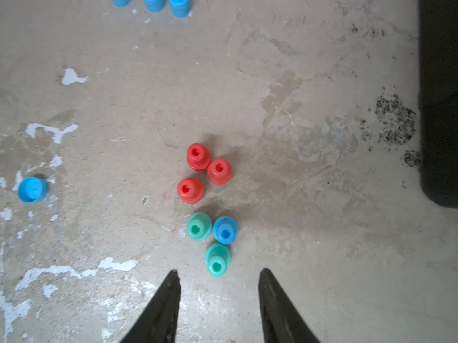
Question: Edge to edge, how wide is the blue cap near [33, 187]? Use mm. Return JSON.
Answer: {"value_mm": 30}

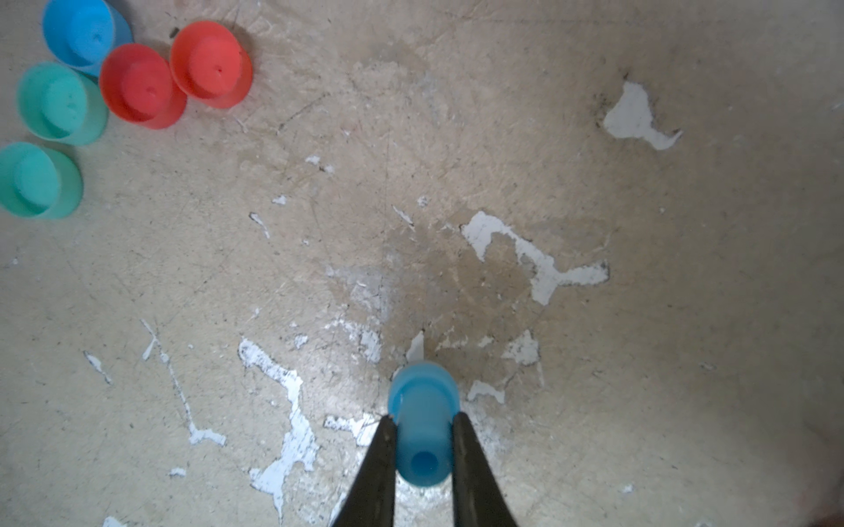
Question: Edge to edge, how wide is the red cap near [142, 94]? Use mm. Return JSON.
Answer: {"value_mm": 25}

